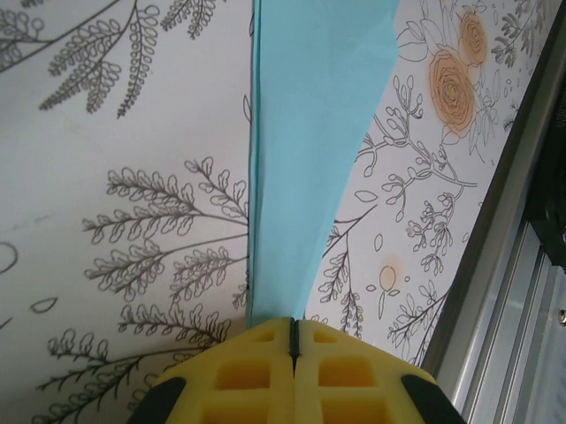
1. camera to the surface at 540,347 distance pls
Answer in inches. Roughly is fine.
Roughly 8 in.
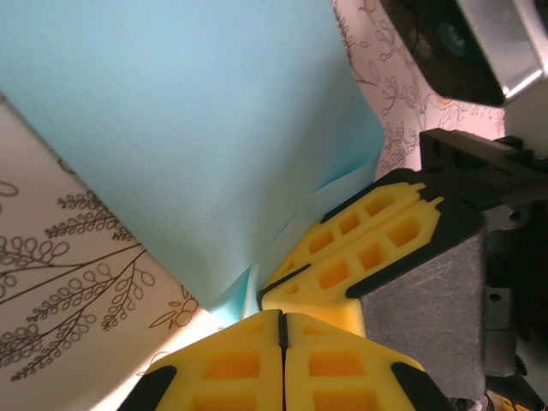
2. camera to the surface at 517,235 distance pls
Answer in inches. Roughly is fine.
Roughly 4 in.
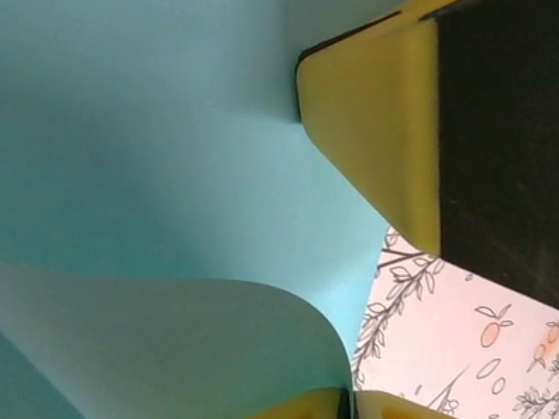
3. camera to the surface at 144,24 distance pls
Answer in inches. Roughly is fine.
Roughly 3 in.
